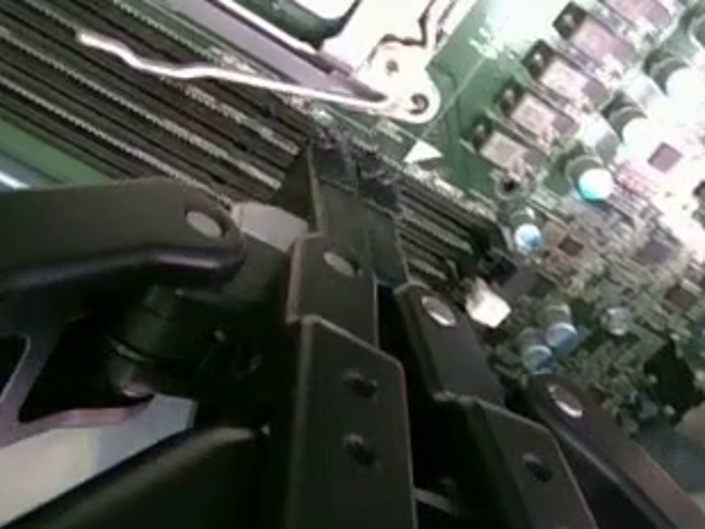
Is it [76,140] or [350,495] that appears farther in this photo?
[76,140]

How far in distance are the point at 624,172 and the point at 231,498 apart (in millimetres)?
169

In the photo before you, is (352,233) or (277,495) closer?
(277,495)

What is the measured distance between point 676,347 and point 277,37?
0.136m

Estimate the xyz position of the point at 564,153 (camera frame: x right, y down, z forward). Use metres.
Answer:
(0.050, -0.026, 0.220)

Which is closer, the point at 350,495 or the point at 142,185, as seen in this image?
the point at 350,495

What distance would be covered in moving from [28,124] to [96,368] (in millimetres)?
117

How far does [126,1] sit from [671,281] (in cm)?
15.3

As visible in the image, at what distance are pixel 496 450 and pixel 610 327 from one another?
161 mm

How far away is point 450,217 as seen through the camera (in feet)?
0.736

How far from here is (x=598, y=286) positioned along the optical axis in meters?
0.242

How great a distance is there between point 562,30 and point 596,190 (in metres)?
0.038

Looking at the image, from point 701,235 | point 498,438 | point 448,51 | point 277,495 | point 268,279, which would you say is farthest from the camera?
point 701,235

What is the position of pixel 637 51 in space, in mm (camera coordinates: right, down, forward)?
(63, -47, 207)

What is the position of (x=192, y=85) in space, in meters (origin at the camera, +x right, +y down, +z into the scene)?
(-0.036, -0.040, 0.202)

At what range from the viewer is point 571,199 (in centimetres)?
22.8

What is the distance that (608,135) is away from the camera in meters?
0.218

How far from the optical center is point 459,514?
92 mm

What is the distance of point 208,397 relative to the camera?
0.361ft

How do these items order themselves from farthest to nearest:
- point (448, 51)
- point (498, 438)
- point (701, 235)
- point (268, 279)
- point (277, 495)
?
point (701, 235) > point (448, 51) > point (268, 279) > point (498, 438) > point (277, 495)

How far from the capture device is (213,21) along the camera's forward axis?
19.6cm

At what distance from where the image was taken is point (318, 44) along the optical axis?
0.645 feet

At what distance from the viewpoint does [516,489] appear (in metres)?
0.089
